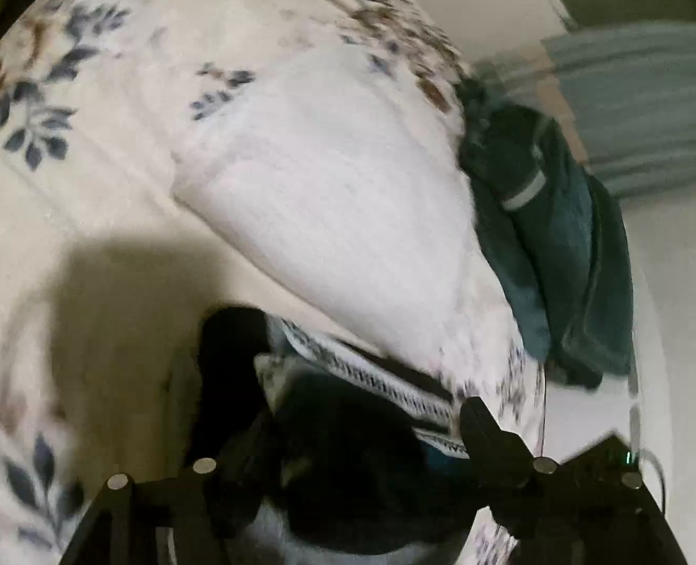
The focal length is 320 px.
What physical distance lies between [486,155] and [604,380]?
855 mm

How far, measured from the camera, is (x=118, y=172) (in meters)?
0.138

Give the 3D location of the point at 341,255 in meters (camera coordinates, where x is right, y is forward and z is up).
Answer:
(-0.004, 0.197, 0.017)

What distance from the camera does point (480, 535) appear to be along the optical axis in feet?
1.122

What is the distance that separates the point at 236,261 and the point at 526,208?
478 mm

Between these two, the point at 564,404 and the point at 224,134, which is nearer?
the point at 224,134

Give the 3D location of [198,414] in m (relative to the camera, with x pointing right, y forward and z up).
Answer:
(-0.082, 0.147, -0.068)

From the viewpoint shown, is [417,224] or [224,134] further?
[417,224]

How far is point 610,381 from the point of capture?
746mm

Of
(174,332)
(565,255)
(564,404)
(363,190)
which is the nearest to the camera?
(174,332)

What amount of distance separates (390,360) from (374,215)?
4.41 inches

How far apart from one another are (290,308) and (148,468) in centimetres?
13.3

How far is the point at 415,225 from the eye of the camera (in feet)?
0.782

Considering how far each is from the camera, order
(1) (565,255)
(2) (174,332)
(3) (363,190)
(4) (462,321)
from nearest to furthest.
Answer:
(2) (174,332)
(3) (363,190)
(4) (462,321)
(1) (565,255)

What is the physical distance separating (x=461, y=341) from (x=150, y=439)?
356 millimetres

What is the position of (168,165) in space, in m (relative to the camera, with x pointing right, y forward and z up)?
(-0.110, 0.163, 0.073)

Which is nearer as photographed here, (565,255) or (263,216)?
(263,216)

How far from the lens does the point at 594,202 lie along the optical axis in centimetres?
66.8

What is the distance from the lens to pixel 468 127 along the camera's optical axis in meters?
0.554

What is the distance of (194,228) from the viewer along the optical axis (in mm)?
170

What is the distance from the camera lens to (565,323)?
606mm

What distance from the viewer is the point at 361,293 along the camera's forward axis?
21.0cm

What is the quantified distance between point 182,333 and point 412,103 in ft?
1.438
